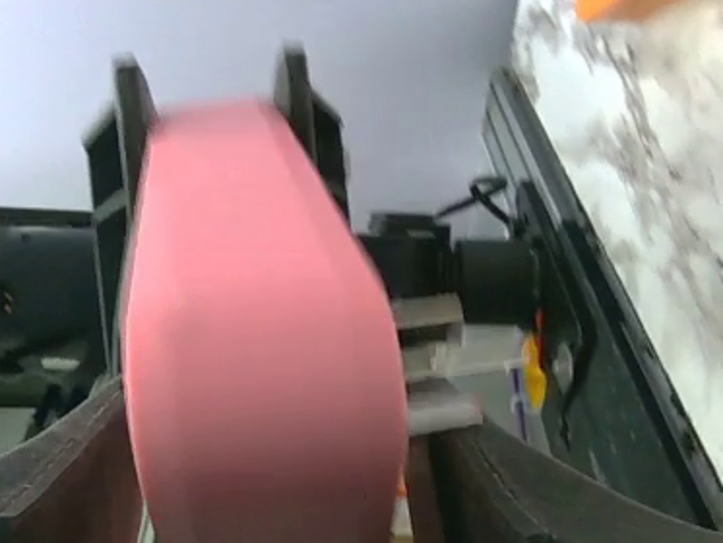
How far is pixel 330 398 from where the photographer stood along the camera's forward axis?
8.6 cm

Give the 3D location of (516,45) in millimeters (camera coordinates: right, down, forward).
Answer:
(132, -194, 665)

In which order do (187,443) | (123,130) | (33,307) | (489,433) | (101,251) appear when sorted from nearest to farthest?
(187,443) → (489,433) → (123,130) → (101,251) → (33,307)

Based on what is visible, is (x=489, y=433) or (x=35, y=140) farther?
(x=35, y=140)

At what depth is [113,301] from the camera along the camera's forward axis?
22.7 cm

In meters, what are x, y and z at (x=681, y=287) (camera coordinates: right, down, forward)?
(0.139, 0.007, 0.340)

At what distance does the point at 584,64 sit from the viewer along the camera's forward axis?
0.48 meters

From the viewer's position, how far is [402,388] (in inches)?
3.53

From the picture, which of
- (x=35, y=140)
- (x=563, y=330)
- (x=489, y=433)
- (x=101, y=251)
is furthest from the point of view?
(x=35, y=140)

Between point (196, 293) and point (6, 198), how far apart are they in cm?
82.6

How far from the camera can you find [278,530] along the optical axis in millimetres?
93

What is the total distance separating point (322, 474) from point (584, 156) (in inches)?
16.68

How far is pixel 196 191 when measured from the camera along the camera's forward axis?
0.12 m

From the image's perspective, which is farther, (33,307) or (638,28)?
(638,28)

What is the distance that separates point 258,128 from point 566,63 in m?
0.42

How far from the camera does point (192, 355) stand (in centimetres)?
8.4

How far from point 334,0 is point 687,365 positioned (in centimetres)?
51.0

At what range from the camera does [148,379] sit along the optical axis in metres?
0.08

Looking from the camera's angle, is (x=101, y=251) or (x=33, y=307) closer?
(x=101, y=251)

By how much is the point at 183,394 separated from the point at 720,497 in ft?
0.95

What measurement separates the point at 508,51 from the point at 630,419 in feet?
1.50

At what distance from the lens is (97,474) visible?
10.6cm

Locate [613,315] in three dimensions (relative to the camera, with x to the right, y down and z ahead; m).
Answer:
(0.136, 0.024, 0.421)
